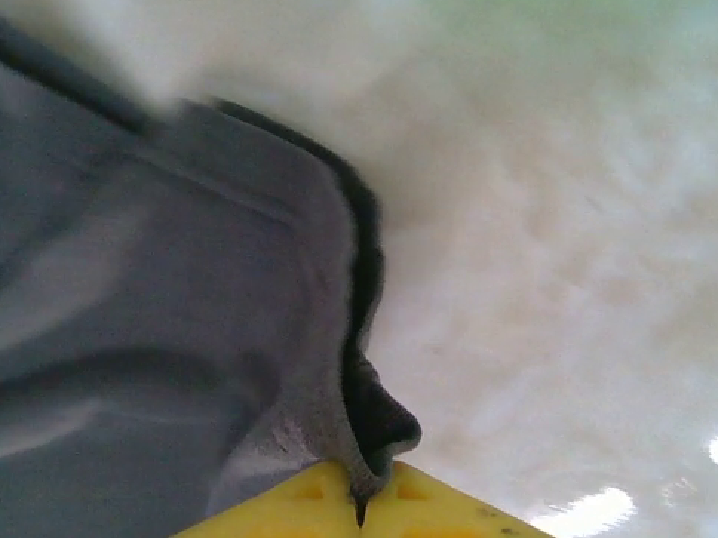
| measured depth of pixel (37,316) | 205 mm |
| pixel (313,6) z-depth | 170 mm |
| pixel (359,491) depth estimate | 80 mm |
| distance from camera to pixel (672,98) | 150 mm |
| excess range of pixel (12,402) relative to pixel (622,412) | 48 mm |
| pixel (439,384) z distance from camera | 178 mm |
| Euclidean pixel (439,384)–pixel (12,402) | 157 mm |
